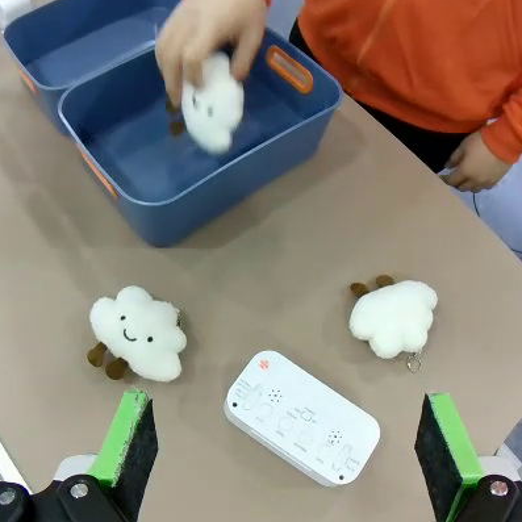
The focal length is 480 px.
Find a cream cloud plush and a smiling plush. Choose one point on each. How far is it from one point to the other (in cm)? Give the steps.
Cream cloud plush: pixel (392, 318), depth: about 46.4 cm
Smiling plush: pixel (134, 325), depth: about 42.4 cm
Offset across the image: about 24.6 cm
Depth offset = 46.4 - 42.4 = 4.0 cm
Total distance = sqrt(offset across the image^2 + depth offset^2) = sqrt(24.6^2 + 4.0^2) = 24.9 cm
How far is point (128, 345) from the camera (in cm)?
41.9
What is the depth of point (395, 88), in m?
0.63
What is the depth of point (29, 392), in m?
0.42
